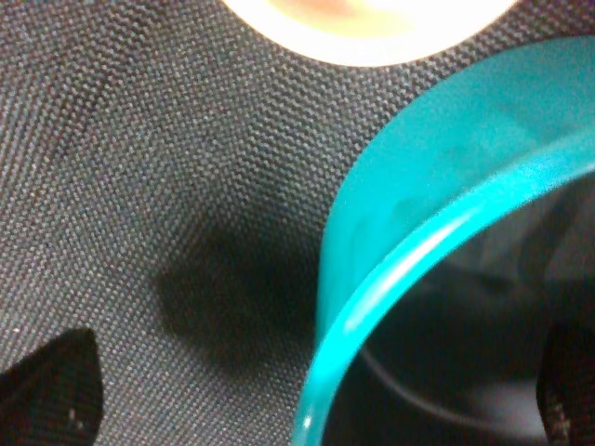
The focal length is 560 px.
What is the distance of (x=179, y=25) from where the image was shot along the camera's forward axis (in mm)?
117

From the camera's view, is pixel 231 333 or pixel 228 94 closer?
pixel 228 94

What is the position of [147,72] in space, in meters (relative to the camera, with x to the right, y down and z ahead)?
(-0.032, -0.032, 0.122)

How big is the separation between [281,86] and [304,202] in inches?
1.09

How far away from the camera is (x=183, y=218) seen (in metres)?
0.137

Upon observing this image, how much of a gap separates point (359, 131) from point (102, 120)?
0.057 m

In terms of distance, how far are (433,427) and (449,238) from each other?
0.101 meters

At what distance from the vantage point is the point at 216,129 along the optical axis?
0.415 feet

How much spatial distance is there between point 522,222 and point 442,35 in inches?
2.36

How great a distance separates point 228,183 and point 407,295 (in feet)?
0.174

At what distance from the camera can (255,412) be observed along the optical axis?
16.2 cm

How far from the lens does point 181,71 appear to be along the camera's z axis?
0.398ft

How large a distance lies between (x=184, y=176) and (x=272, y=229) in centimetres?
2.4

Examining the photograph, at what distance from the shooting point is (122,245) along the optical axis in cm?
14.1

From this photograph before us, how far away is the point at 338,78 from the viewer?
0.397ft

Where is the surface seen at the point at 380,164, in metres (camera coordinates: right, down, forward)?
(0.016, -0.011, 0.107)

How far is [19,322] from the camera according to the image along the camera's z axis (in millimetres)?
152

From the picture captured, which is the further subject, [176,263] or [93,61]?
[176,263]

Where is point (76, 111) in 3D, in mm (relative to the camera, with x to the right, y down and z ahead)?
(-49, -24, 126)

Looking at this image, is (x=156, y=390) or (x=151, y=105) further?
(x=156, y=390)

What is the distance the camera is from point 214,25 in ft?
0.384
